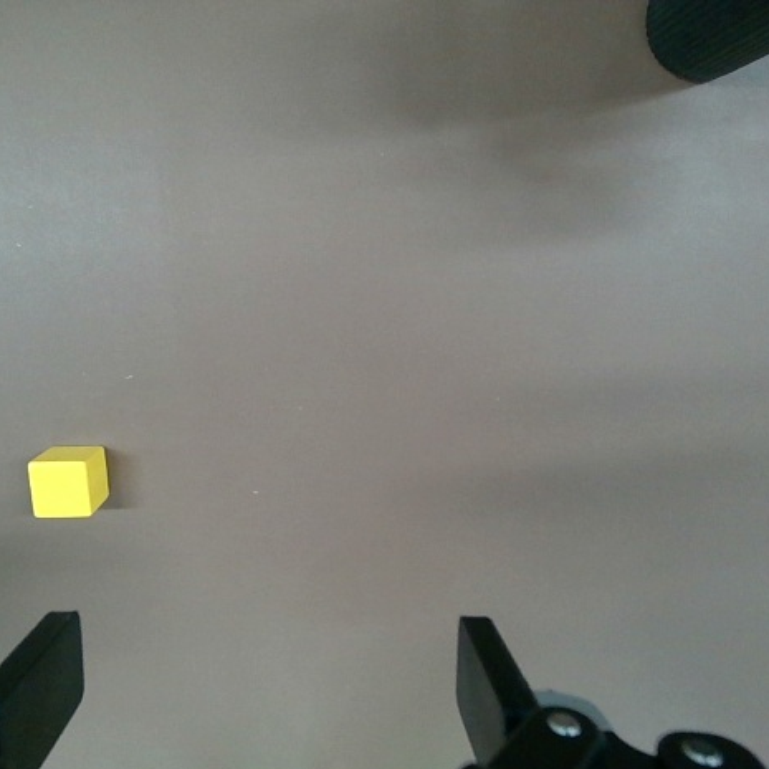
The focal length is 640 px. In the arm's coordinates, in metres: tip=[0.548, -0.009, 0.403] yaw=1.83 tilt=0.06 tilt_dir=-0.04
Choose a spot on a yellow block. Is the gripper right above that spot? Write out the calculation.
Yellow block: at (68, 483)
Spot straight below the gripper: (308, 390)
Offset right in the picture ≈ -0.199 m
Offset up in the picture ≈ -0.068 m
Picture right, in the arm's axes = (cos(yaw), sin(yaw)) = (cos(1.83), sin(1.83)) = (-0.256, 0.967)
Picture up, in the arm's axes = (-sin(yaw), cos(yaw)) = (-0.967, -0.256)
Move = offset right · picture right + offset up · picture up = -0.199 · (-0.256, 0.967) + (-0.068) · (-0.967, -0.256) = (0.117, -0.175) m
Target = tip + move = (0.548, -0.009) + (0.117, -0.175) = (0.665, -0.184) m
Length of the move = √(0.117² + (-0.175)²) = 0.211 m
Lined up (within 0.02 m)? 0.211 ≥ 0.02, so no
